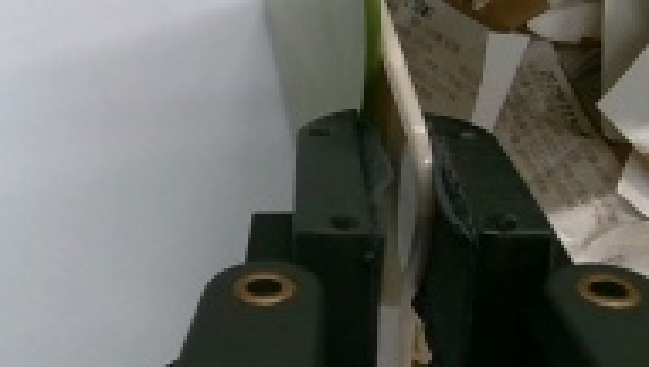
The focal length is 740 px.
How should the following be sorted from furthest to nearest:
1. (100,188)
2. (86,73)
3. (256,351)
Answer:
(86,73), (100,188), (256,351)

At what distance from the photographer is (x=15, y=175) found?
8.61 inches

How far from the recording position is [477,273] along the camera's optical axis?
0.079m

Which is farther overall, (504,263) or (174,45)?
(174,45)

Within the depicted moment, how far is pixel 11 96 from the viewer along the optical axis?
23.5 centimetres

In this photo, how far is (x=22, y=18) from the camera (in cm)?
25.2

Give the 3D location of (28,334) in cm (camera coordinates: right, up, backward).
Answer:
(-7.7, -4.0, -19.3)

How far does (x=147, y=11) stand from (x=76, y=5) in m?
0.026

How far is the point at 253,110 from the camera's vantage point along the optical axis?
232 mm

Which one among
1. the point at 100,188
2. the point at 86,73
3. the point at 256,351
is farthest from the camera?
the point at 86,73

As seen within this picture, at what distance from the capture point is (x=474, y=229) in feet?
0.261

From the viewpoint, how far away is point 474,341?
0.266ft

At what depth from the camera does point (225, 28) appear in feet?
0.823

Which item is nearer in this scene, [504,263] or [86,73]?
[504,263]

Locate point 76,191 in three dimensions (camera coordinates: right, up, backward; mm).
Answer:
(-73, -2, -216)

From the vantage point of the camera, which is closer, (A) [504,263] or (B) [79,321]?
(A) [504,263]

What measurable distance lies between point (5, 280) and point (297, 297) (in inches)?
6.09

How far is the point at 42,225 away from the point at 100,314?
3.4 centimetres

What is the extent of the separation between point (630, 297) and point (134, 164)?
6.80 inches

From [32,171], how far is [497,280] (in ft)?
0.580

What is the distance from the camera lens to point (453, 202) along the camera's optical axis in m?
0.087

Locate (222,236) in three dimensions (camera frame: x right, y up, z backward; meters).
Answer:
(-0.029, -0.015, -0.209)
